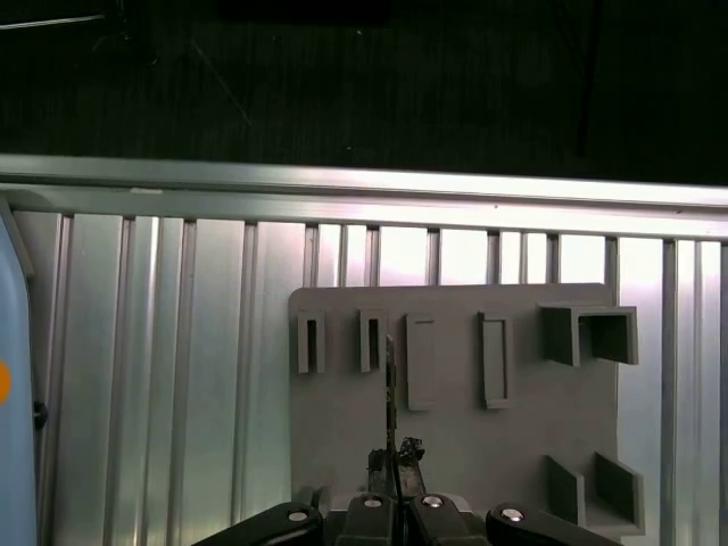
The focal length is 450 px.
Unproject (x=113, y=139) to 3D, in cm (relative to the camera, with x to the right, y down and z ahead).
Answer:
(-61.0, -33.7, 108.4)

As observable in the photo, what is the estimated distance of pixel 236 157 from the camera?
109.1cm

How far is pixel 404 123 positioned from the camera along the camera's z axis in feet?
3.63

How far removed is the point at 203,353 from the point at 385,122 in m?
0.94

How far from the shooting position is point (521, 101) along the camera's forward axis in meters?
1.12

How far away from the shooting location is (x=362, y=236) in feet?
0.96

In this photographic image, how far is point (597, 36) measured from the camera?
993 mm

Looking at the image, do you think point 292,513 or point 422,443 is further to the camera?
point 422,443

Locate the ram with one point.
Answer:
(389, 387)

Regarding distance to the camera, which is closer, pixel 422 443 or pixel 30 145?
pixel 422 443

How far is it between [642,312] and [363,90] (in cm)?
96.6

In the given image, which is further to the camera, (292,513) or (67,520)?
(67,520)

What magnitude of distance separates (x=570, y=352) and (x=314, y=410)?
155 mm

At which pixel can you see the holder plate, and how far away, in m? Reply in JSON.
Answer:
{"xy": [455, 455], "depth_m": 0.282}

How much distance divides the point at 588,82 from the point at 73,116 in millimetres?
1240

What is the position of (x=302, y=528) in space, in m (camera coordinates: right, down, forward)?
(-0.014, 0.056, 0.100)

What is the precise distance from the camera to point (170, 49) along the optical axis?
3.602 ft

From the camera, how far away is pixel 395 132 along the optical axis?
110.5 centimetres

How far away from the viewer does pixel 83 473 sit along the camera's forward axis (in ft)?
0.92
